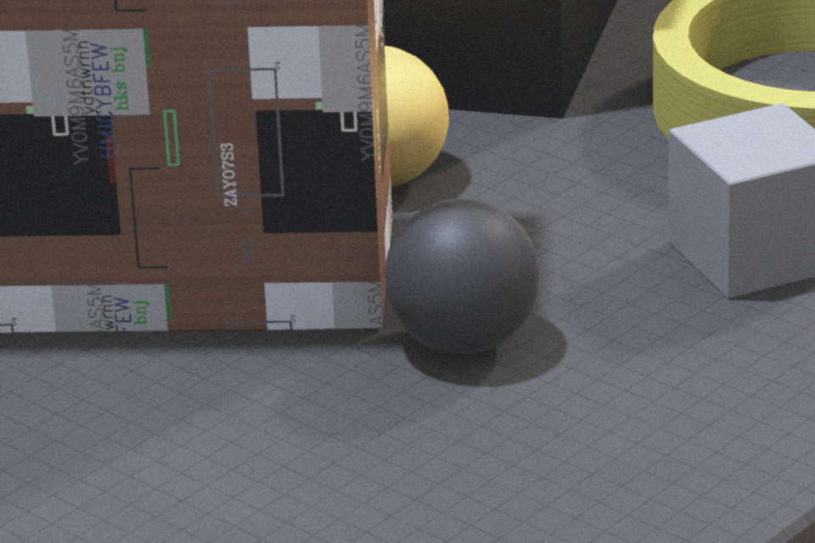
I want to know how far pixel column 377, row 113 is from the camera. In mm, please. Just the number.
Answer:
864
What is the distance between the block at column 744, row 198 and the ball at column 462, row 276, measured point to point? In mm, please. Just the number.
Answer:
83
Camera distance of the ball at column 462, row 276? In mm, please. Just the number.
Answer:
838
the depth at the block at column 744, row 198? In mm, please. Just the number.
Answer:
869
